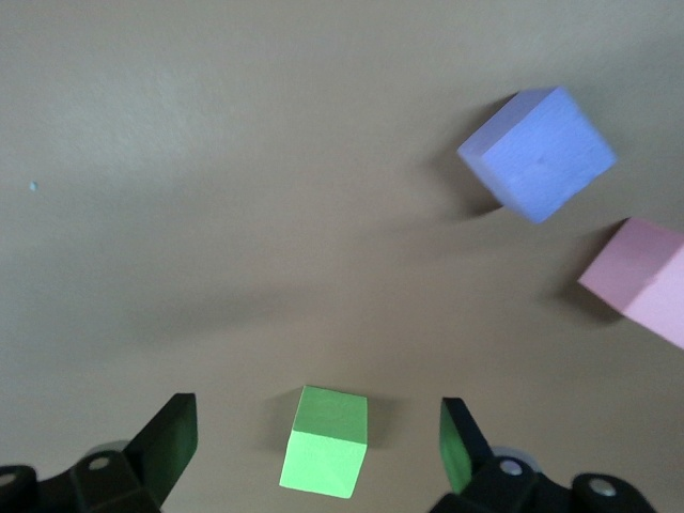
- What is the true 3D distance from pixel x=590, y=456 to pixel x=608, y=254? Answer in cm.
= 21.3
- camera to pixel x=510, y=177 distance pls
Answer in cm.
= 24.8
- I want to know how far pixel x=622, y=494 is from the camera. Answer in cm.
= 9.3
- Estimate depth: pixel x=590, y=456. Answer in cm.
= 39.7
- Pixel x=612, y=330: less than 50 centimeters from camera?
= yep
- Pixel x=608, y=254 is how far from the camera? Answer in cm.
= 31.7
